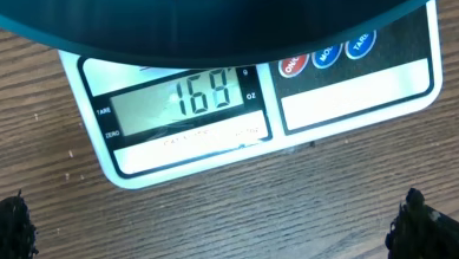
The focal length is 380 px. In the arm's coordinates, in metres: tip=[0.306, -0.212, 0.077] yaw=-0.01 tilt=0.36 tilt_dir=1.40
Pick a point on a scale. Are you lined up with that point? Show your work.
Scale: pixel (178, 121)
Where the gripper would land: (209, 147)
Error right in the picture ≈ -0.012 m
Error up in the picture ≈ 0.012 m
Picture right, in the arm's axes = (cos(yaw), sin(yaw)) = (cos(-0.01), sin(-0.01)) = (1.000, -0.010)
Picture up, in the arm's axes = (-sin(yaw), cos(yaw)) = (0.010, 1.000)
Move = error right * picture right + error up * picture up = -0.012 * (1.000, -0.010) + 0.012 * (0.010, 1.000) = (-0.012, 0.012) m
Target = tip + move = (0.306, -0.212) + (-0.012, 0.012) = (0.294, -0.200) m
Distance to move = sqrt((-0.012)^2 + 0.012^2) = 0.017 m
Lined up (within 0.02 m)? 0.017 < 0.02, so yes
